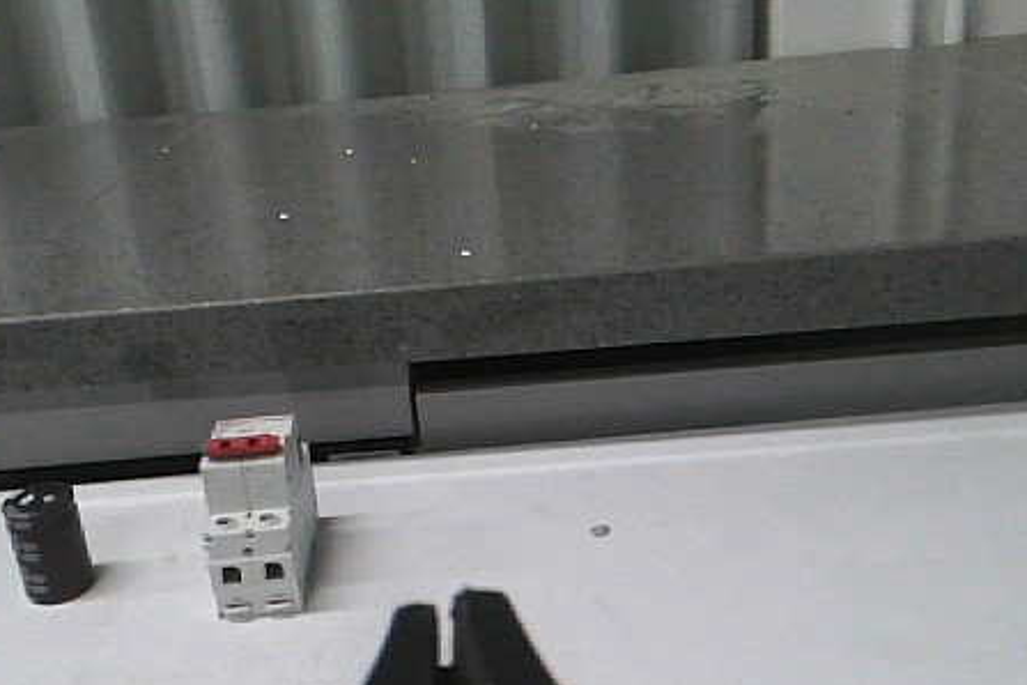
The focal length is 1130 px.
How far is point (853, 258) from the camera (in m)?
0.544
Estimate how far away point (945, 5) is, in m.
1.068
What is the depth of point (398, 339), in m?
0.561
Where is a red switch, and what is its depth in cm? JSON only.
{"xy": [226, 447], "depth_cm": 46.7}
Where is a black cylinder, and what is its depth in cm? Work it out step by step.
Pixel: (42, 518)
Endpoints: (33, 485), (63, 601)
Size in pixels = √((63 - 33)² + (601 - 485)²) = 120 px
Actual size ≈ 5.2 cm
Depth = focal length × actual size / size in pixels = 1130 × 5.2 / 120 = 49.0 cm
